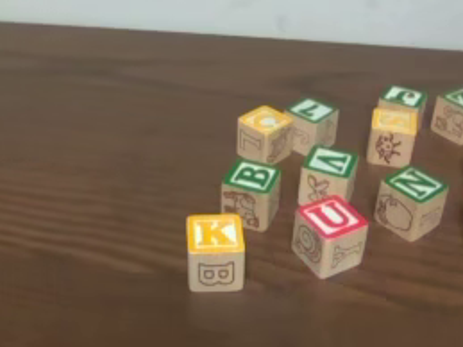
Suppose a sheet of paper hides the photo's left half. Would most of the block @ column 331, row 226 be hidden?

No

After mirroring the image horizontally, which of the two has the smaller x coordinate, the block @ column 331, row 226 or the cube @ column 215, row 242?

The block

